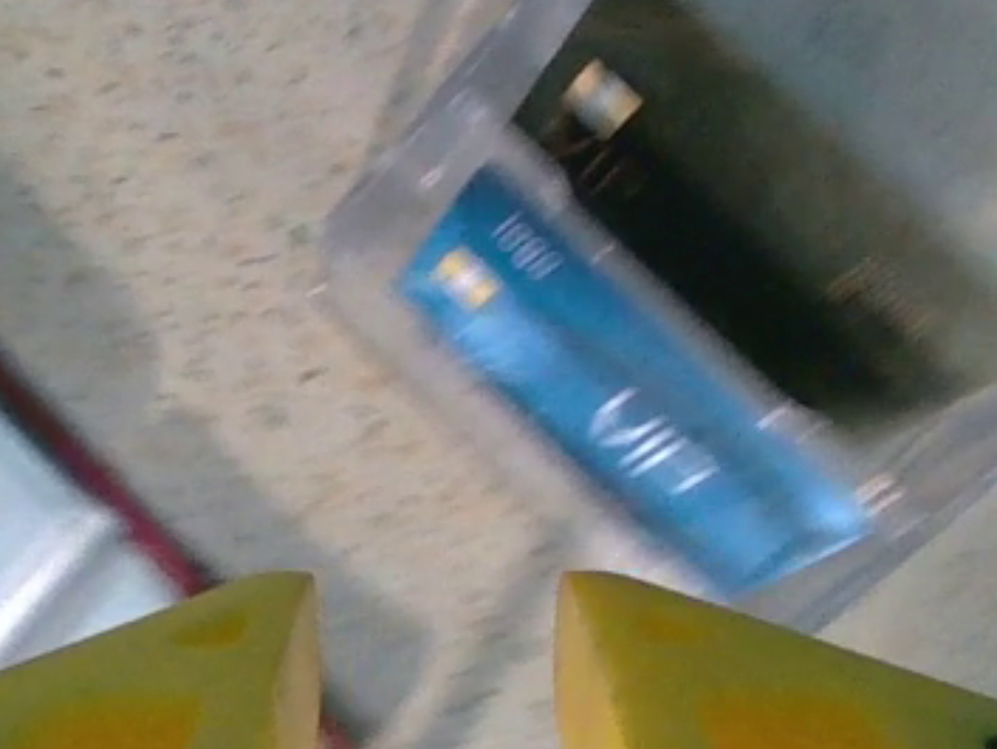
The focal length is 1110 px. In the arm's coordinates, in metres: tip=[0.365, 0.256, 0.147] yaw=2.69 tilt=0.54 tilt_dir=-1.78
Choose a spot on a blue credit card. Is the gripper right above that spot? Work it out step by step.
Blue credit card: at (642, 391)
Where the gripper would land: (526, 428)
Gap right in the picture ≈ 0.022 m
Gap up in the picture ≈ 0.011 m
Picture right, in the arm's axes = (cos(yaw), sin(yaw)) = (cos(2.69), sin(2.69)) = (-0.900, 0.436)
Picture up, in the arm's axes = (-sin(yaw), cos(yaw)) = (-0.436, -0.900)
Move = gap right · picture right + gap up · picture up = 0.022 · (-0.900, 0.436) + 0.011 · (-0.436, -0.900) = (-0.025, 0.000) m
New position = tip + move = (0.365, 0.256) + (-0.025, 0.000) = (0.340, 0.256) m
Length of the move = √((-0.025)² + 0.000²) = 0.025 m
Lined up (within 0.02 m)? 0.025 ≥ 0.02, so no
